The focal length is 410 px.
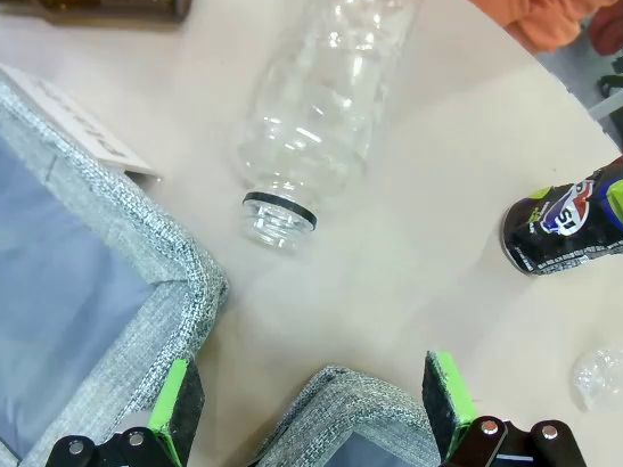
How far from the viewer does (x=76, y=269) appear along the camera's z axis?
23.2cm

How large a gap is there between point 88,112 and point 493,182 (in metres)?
0.30

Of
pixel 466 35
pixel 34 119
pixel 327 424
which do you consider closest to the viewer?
pixel 34 119

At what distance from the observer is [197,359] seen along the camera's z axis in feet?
0.78

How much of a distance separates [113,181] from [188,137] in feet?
0.35

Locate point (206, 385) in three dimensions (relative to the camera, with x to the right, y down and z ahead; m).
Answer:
(-0.064, 0.093, 0.236)

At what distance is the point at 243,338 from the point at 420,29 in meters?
0.28

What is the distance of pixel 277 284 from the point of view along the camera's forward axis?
25.4 cm

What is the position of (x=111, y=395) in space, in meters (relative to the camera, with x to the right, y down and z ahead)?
(-0.116, 0.093, 0.207)

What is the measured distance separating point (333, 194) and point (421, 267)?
0.08 m

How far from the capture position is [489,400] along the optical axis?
265mm

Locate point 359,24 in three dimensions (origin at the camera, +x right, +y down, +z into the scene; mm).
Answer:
(38, -166, 298)

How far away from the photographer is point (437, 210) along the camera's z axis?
0.28 metres

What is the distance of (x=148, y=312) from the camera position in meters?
0.23

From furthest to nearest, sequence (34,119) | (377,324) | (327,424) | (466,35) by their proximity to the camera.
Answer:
(466,35) > (377,324) > (327,424) > (34,119)

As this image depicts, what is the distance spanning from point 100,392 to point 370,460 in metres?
0.17

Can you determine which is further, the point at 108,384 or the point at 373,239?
the point at 373,239

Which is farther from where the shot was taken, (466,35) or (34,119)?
(466,35)

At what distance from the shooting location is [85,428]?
199 mm

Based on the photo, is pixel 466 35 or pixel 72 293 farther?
pixel 466 35

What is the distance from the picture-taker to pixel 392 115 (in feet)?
0.94

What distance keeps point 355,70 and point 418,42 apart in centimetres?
6.6

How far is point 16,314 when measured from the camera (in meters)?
0.22
